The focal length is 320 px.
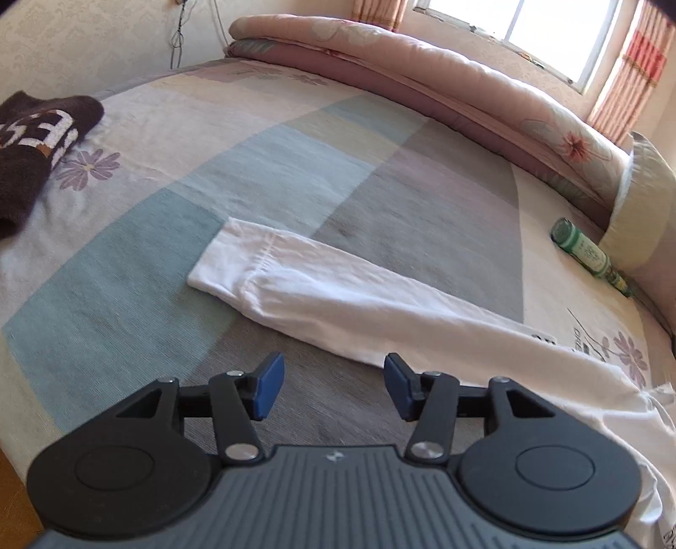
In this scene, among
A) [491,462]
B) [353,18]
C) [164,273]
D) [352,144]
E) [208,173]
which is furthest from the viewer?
[353,18]

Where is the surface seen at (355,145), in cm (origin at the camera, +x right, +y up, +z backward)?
(3.3, 22.3, -46.8)

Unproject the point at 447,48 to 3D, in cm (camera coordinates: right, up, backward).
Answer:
(82.0, 171.9, -170.5)

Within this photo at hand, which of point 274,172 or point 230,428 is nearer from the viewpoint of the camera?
point 230,428

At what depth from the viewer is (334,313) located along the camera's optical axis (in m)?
0.241

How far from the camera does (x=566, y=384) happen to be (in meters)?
0.241

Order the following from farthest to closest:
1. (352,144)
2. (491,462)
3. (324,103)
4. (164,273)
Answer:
(324,103) > (352,144) > (164,273) > (491,462)

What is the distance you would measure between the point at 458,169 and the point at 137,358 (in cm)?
56.1

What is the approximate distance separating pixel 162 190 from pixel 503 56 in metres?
2.454

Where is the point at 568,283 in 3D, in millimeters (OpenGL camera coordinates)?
(357, 2, -386)

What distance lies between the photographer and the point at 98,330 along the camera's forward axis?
190mm

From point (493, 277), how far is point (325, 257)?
201mm

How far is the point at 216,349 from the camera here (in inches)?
8.27

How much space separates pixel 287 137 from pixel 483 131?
51.9 cm

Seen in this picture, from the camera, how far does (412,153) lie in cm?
50.3

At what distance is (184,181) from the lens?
32.0 centimetres

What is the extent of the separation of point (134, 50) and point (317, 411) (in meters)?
1.504

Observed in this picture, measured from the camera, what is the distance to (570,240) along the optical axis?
42.9 cm

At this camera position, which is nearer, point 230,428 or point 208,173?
point 230,428

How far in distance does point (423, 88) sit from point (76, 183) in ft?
2.500

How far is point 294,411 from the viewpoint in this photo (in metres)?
0.195

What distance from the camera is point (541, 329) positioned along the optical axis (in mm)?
302

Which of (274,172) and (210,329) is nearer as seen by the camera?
(210,329)
